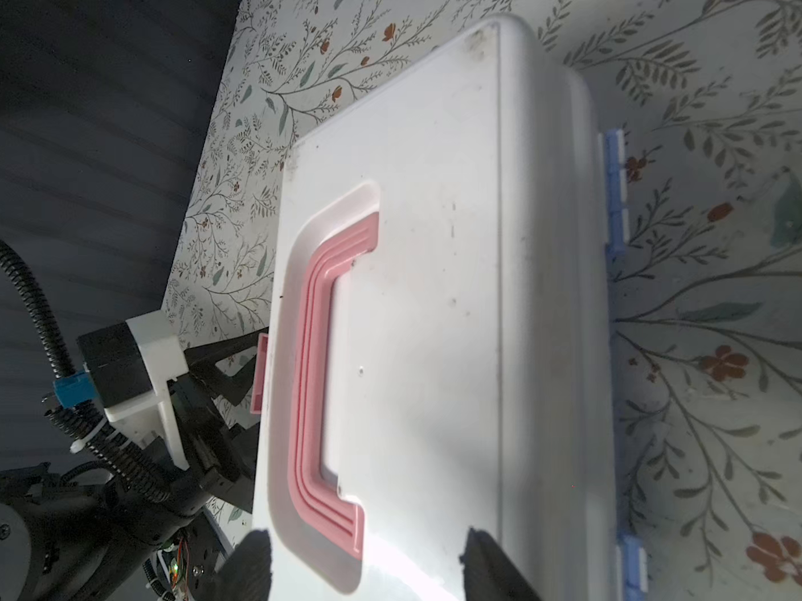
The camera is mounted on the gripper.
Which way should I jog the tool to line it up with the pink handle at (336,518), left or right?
Left

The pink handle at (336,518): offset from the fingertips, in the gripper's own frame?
10 mm to the left, 33 mm down, 36 mm forward

